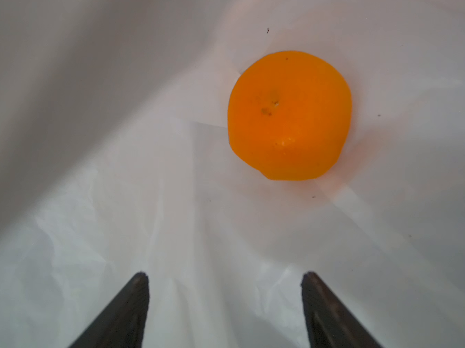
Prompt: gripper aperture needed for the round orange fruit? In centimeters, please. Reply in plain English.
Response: About 6.9cm, judging by the image.

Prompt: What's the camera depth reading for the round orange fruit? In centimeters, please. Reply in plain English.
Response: About 12.2cm from the camera.

